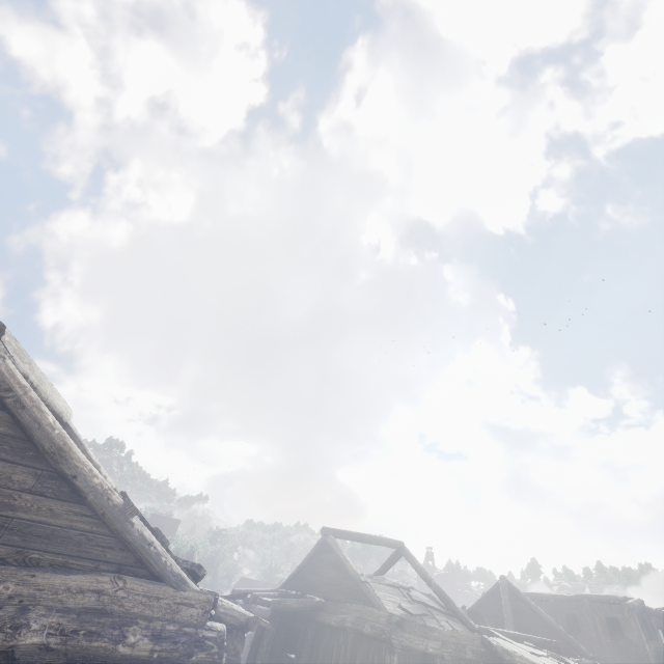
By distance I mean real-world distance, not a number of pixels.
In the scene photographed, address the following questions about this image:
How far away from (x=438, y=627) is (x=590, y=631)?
53.4 feet

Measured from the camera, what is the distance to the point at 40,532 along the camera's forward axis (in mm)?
4500

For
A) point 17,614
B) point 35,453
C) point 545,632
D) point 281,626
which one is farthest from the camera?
point 545,632

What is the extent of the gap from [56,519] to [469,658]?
15.6m

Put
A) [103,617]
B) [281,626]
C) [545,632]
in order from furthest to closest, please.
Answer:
[545,632]
[281,626]
[103,617]

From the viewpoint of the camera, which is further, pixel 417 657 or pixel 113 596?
pixel 417 657

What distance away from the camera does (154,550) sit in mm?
4977

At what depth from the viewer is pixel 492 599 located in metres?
21.9

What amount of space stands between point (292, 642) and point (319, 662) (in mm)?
2396

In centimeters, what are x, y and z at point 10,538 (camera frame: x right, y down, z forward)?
(-420, 271, 434)

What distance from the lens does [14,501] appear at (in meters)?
4.49

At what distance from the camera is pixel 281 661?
14625mm

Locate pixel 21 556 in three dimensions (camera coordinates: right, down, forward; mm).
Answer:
(-4047, 2926, 4324)

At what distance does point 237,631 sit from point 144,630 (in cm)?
617

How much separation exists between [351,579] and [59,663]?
42.1 feet

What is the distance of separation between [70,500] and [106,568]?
1.08m

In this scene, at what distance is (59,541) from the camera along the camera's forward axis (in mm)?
4555

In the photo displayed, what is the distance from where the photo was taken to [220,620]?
887 centimetres

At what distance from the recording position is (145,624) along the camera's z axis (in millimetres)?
4500

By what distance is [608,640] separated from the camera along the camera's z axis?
20.0 metres

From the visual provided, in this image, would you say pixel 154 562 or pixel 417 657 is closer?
pixel 154 562

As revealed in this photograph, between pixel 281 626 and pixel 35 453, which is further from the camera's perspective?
pixel 281 626

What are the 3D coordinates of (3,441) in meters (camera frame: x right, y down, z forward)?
(-4.63, 1.54, 4.68)
